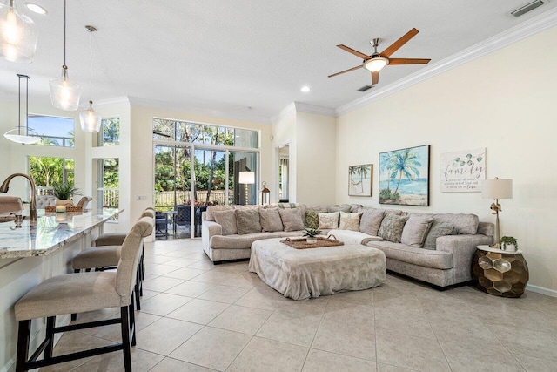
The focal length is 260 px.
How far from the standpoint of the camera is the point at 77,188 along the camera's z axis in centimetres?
591

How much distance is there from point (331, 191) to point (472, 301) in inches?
153

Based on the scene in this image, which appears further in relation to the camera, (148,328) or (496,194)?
(496,194)

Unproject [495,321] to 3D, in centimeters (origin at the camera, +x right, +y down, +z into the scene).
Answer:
(200, 125, 241)

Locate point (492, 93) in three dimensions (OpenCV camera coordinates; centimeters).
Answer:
(288, -124, 352)

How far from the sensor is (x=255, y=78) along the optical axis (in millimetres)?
4738

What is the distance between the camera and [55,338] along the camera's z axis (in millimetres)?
2068

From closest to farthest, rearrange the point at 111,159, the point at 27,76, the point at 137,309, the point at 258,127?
the point at 137,309
the point at 27,76
the point at 111,159
the point at 258,127

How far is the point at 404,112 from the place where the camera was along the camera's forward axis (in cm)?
479

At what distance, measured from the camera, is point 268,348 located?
6.60 ft

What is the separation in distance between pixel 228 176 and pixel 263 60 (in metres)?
3.50

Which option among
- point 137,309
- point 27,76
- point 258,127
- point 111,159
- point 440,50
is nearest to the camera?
point 137,309

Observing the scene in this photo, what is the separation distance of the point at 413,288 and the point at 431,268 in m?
0.33

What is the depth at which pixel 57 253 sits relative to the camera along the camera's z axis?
7.13 ft

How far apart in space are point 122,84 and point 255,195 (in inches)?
154

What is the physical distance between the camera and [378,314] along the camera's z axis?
257 cm

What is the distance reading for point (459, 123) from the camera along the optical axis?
391cm

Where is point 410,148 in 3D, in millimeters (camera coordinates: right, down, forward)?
(2323, -659, 4613)

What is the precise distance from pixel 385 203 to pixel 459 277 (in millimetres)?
1987

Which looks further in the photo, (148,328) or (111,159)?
(111,159)

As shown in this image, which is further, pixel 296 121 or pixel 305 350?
pixel 296 121

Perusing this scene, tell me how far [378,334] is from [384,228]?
2.35 m

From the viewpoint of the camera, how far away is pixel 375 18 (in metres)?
3.05
